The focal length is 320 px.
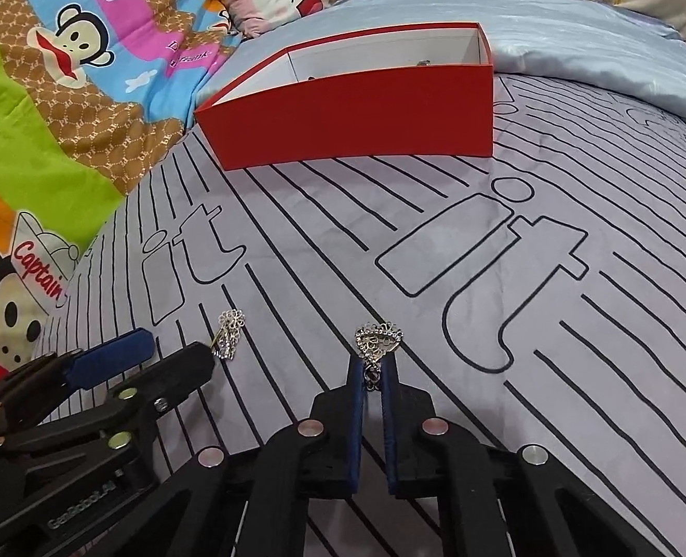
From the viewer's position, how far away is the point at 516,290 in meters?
0.127

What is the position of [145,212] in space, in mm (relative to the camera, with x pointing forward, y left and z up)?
(275, 200, 67)

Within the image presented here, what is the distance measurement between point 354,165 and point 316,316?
0.117 metres

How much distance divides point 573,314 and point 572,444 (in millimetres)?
56

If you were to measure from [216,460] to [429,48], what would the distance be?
37.6cm

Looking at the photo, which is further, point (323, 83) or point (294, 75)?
point (294, 75)

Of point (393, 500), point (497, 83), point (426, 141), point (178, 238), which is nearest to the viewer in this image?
point (393, 500)

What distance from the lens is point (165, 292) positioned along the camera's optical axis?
0.192 metres

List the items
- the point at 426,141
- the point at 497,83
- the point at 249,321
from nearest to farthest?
the point at 249,321 → the point at 426,141 → the point at 497,83

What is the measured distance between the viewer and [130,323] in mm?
187

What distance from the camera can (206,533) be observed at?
0.148 ft

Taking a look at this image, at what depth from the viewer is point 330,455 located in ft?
0.234

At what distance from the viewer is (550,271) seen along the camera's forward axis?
4.98 inches

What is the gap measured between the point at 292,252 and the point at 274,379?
72 mm

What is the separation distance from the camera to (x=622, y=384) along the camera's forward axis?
86mm

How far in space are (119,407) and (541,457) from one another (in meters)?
0.121

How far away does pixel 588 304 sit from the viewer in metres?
0.111

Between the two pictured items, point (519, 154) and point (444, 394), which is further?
point (519, 154)

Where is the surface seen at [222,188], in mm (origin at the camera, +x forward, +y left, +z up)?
(249, 102, 75)

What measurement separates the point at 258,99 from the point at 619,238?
9.55 inches

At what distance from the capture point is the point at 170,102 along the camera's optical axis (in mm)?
404

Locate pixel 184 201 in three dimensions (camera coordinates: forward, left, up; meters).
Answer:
(0.260, 0.145, 0.070)

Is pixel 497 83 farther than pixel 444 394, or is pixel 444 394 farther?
pixel 497 83
